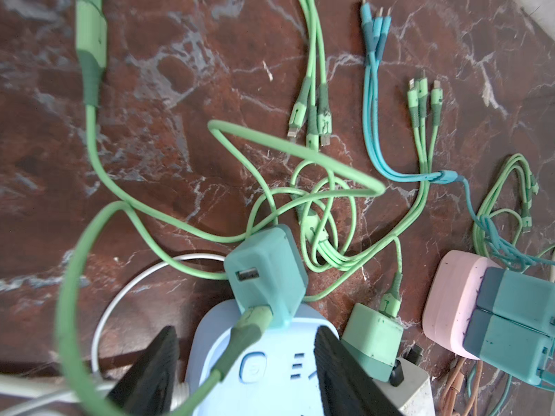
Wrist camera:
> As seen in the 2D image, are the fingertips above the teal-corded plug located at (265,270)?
No.
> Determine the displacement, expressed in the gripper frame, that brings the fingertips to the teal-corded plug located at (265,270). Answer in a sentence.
The displacement from the fingertips to the teal-corded plug located at (265,270) in the end-effector frame is 1.0 cm right, 1.5 cm up and 2.2 cm forward.
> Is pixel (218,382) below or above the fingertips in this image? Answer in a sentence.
Pixel (218,382) appears below the fingertips in the image.
